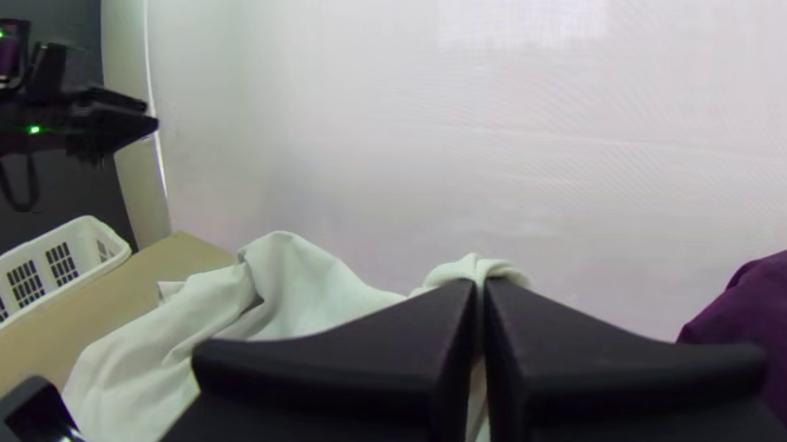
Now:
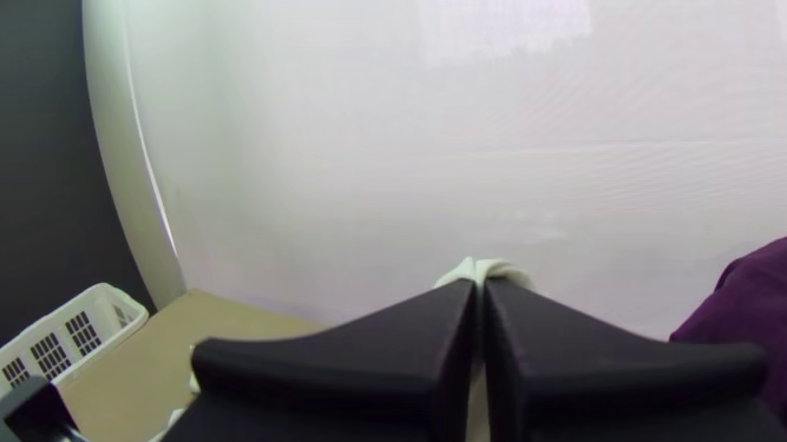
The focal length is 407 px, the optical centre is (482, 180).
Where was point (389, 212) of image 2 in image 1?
[394, 176]
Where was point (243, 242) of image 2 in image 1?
[237, 189]
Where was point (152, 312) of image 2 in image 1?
[135, 250]
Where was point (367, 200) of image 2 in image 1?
[372, 161]
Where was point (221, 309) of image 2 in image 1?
[206, 254]
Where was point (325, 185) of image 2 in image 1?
[331, 140]
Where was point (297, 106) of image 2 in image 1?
[315, 57]
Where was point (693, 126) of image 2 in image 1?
[712, 132]
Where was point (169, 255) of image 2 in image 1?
[159, 195]
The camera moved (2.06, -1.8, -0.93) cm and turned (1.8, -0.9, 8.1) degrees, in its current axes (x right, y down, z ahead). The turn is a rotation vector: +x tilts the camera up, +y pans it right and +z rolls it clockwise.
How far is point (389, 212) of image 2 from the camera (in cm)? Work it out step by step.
Same point in image 1: (394, 176)
Lens distortion: small
Without the rotation = (394, 176) rotated by (-1.8, 0.9, -8.1) degrees = (402, 201)
Parallax in x = 402 - 389 = 13 px
Pixels from centre = 402 - 482 = -80 px
Depth = (focal length * move right - pixels from centre * move ahead) / parallax = (407 * 2.06 - (-80) * (-0.93)) / 13 = (838.42 - 74.4) / 13 = 764.02 / 13 = 58.8 cm
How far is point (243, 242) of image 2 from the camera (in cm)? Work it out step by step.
Same point in image 1: (237, 189)
Lens distortion: too large to triangulate
Depth ~ 76.1 cm
